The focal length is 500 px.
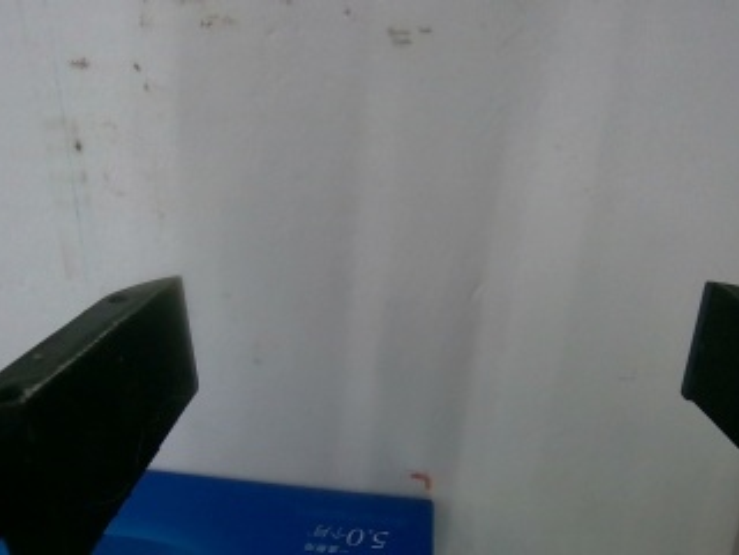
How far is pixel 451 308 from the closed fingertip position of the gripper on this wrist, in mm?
98

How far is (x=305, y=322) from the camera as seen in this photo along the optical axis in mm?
217

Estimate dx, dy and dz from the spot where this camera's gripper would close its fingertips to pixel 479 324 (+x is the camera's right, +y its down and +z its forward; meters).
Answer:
(0.032, 0.012, 0.096)

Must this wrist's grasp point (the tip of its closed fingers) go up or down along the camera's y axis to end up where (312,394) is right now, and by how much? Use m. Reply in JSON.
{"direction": "down", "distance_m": 0.045}

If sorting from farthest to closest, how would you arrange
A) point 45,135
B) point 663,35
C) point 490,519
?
1. point 490,519
2. point 45,135
3. point 663,35

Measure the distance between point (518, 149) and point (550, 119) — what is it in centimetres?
1.6

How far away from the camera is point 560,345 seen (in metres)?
0.207

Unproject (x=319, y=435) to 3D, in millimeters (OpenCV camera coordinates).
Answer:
(-23, 73, 231)

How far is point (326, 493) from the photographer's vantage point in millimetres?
234

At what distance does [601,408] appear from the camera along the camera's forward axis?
8.36 inches

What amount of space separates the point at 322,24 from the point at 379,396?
0.501 feet

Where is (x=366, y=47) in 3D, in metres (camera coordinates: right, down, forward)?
(-0.001, -0.086, 0.186)

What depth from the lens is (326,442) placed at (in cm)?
23.1

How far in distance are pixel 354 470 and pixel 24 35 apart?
227 mm

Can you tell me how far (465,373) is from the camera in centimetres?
21.5

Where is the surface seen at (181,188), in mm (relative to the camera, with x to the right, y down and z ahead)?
(-77, -37, 209)

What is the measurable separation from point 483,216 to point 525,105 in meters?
0.044

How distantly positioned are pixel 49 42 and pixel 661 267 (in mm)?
257

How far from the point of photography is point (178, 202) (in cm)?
21.0

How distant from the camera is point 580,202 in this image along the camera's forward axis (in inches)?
7.53

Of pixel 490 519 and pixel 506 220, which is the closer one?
pixel 506 220

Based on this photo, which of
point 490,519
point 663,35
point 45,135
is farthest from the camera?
point 490,519

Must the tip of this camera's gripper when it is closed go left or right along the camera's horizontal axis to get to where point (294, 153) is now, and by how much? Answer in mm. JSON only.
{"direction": "left", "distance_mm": 43}

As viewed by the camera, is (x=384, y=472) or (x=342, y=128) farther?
(x=384, y=472)

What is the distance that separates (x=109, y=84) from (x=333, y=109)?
9.0 cm

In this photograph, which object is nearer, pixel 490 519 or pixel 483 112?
pixel 483 112

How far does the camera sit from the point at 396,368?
21.8cm
